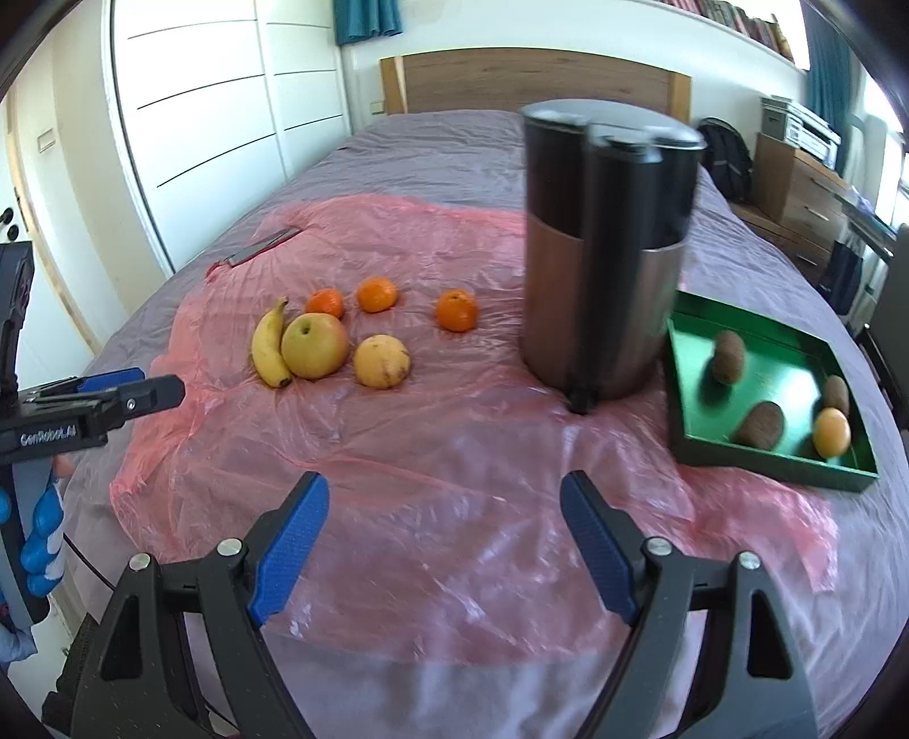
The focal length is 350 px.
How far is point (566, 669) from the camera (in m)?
0.142
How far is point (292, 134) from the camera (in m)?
1.166
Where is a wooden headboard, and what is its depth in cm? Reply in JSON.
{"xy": [430, 81], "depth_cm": 127.2}
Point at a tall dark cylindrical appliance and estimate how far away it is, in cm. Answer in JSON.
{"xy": [611, 170], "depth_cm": 11.1}
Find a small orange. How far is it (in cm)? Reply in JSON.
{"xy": [455, 308], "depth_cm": 34.8}
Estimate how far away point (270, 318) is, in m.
0.379
